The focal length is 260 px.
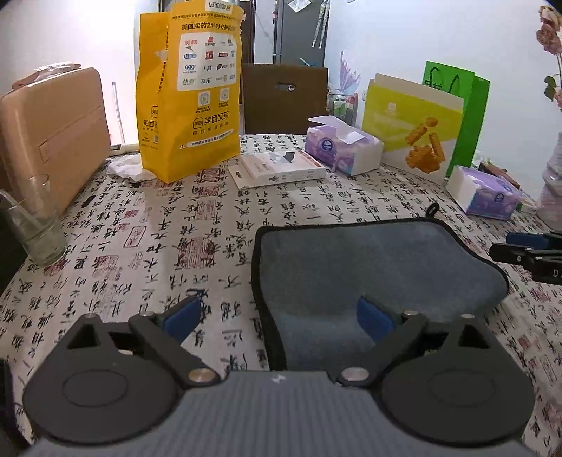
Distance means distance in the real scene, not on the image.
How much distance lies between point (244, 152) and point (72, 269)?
418 mm

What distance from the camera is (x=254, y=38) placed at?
11.895 feet

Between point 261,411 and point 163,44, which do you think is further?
point 163,44

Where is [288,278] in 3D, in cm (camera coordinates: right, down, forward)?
(0.9, 4.3, 25.7)

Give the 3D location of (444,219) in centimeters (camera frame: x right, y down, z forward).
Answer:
(28.6, -2.7, 38.9)

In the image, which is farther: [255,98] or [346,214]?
[255,98]

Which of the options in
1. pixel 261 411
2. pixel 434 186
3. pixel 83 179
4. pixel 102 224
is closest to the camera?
pixel 261 411

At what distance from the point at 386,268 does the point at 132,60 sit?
2827 mm

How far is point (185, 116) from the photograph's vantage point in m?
0.364

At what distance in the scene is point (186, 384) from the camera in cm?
5.5

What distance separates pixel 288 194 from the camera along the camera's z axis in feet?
1.356

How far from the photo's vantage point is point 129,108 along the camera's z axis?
217.2 cm

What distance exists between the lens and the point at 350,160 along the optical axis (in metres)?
0.459

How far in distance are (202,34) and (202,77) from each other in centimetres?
7.1

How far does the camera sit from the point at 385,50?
1336mm

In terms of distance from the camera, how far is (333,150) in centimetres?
47.8

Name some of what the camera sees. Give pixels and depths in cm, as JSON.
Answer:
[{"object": "table", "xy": [148, 246], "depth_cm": 30.3}]

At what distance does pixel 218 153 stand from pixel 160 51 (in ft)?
0.736
